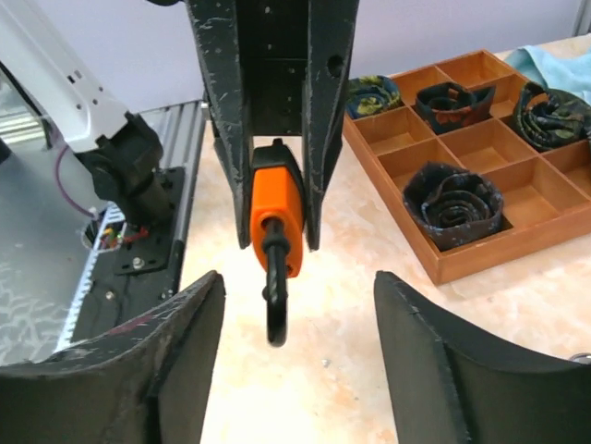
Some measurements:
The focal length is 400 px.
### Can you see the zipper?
No

### Do you see a wooden compartment tray anywhere?
Yes

